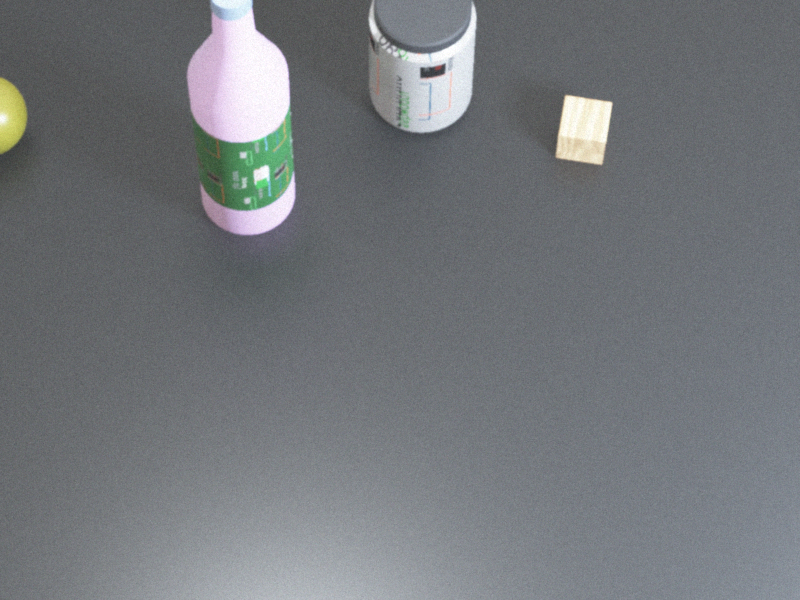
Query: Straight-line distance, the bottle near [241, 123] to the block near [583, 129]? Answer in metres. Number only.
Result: 0.31
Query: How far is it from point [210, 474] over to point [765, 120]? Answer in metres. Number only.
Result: 0.55
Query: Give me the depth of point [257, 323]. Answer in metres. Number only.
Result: 2.14
